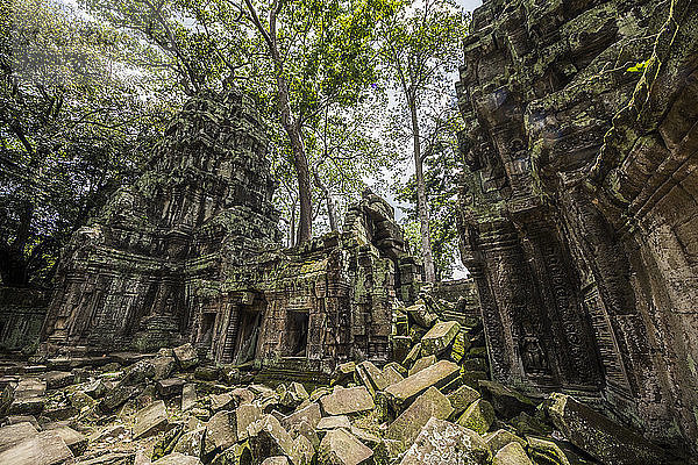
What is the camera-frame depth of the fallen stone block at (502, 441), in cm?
268.9
